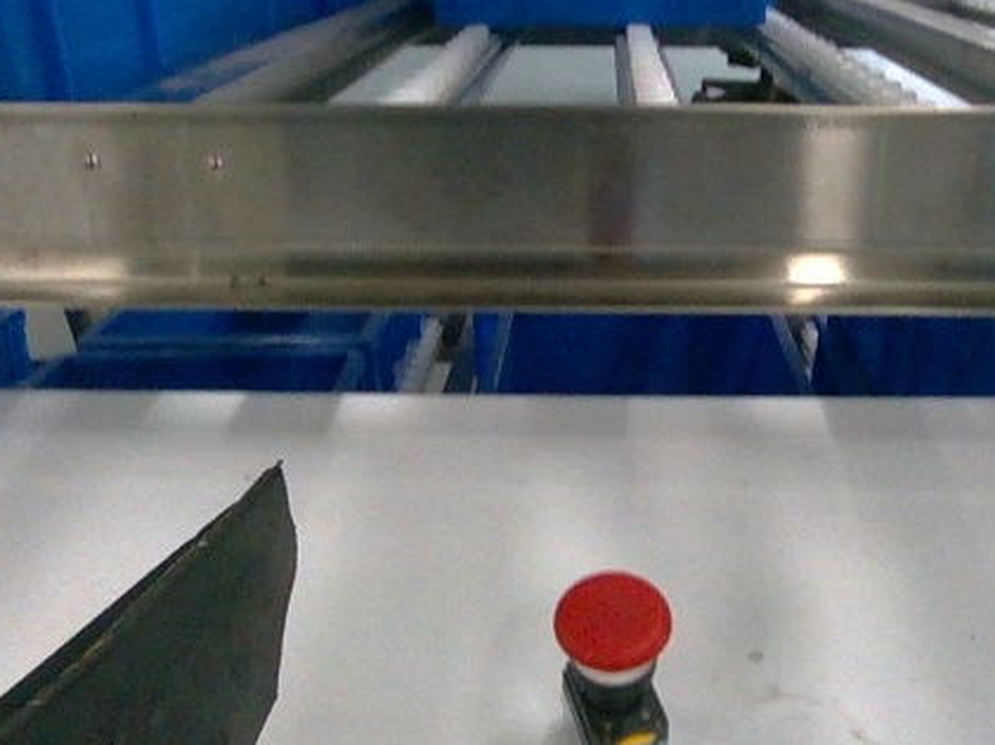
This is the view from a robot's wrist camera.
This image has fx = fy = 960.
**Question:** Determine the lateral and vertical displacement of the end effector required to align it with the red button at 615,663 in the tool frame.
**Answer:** left by 0.001 meters / down by 0.172 meters

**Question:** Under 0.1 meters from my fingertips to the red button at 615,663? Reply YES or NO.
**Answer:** NO

